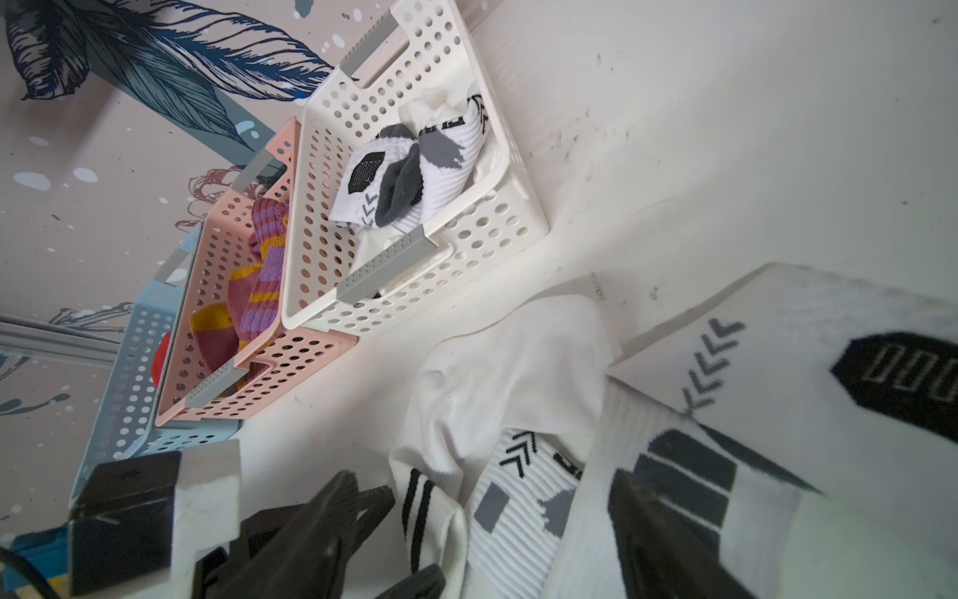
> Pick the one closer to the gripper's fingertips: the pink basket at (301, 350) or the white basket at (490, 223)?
the white basket
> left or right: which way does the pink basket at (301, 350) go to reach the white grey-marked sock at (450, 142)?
right
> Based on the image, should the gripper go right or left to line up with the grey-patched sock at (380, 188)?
left
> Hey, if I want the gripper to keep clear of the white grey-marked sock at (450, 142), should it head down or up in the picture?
down
